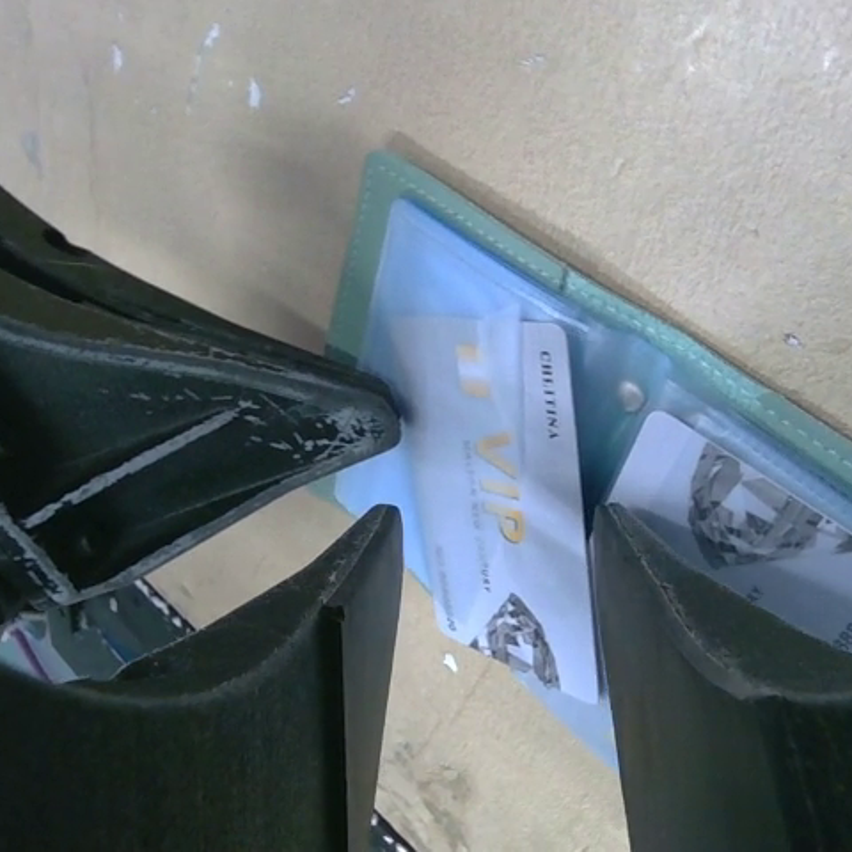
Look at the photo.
- the pale VIP credit card at (487, 386) major axis length: 8.4 cm.
